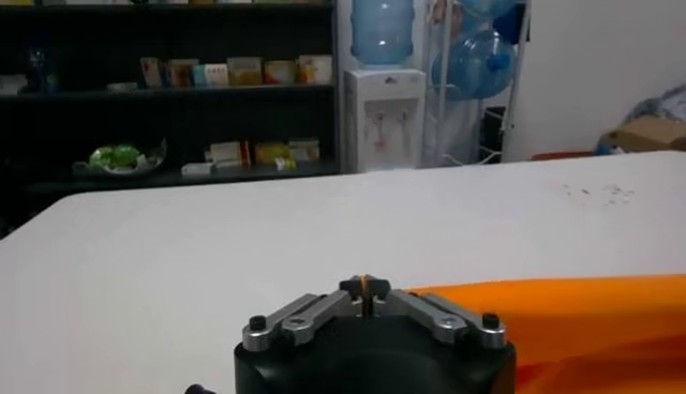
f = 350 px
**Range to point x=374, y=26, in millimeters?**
1428 millimeters.

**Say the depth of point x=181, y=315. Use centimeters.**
34.2 centimeters.

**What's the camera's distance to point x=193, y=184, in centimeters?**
160.2 centimeters.

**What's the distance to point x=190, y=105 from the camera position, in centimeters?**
169.5 centimeters.

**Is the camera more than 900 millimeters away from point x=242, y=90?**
Yes.

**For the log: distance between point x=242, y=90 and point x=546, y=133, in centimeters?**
173.4 centimeters.

